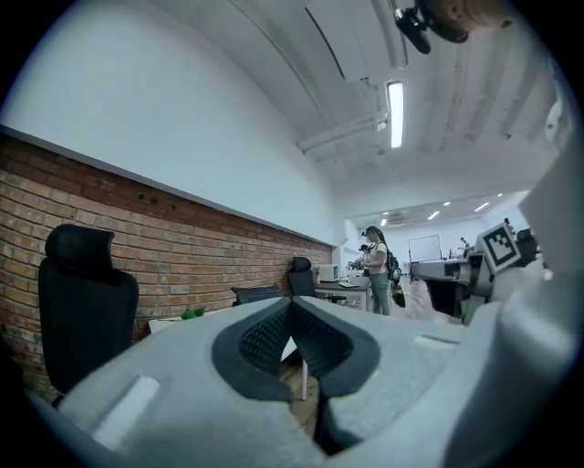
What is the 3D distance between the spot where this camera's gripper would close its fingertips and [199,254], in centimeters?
85.3

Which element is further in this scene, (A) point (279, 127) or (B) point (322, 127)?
(B) point (322, 127)

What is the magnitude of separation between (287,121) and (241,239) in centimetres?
184.1

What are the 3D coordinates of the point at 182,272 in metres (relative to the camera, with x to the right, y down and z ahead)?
(-0.609, 0.229, 0.640)

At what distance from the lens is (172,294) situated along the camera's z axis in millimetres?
567

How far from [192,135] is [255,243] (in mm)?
912

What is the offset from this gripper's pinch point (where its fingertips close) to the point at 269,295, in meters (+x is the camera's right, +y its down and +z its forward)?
(-0.131, 0.305, 0.620)

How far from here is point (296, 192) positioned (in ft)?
5.34

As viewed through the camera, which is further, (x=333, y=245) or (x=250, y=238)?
(x=333, y=245)

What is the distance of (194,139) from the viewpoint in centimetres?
62.2

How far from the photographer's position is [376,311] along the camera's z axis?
1763 mm

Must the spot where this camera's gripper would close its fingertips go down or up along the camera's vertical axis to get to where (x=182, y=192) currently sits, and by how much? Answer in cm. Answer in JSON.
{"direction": "up", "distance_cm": 25.9}

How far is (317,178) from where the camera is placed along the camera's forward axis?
93.33 inches

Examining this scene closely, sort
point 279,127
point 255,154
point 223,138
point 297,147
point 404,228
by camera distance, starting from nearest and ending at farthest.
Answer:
point 223,138
point 255,154
point 279,127
point 297,147
point 404,228

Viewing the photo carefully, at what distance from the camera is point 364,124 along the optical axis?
4.525 feet

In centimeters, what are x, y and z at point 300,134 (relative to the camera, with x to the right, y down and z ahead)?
(15.2, -160.6, 199.4)

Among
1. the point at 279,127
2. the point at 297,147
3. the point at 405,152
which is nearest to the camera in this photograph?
the point at 279,127

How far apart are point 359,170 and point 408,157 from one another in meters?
1.21

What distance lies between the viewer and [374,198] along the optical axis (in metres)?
2.79

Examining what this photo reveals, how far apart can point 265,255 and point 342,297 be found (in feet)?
3.39

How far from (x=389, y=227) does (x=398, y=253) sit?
111.0 cm

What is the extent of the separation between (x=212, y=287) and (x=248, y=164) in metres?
0.93

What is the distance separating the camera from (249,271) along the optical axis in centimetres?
106.3

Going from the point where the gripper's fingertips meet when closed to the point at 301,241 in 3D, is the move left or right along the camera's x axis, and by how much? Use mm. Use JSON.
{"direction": "right", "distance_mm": 130}

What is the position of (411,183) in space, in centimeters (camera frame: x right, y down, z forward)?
(265.1, -108.4, 239.3)

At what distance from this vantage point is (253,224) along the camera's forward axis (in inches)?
45.69

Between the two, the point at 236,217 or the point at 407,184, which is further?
the point at 407,184
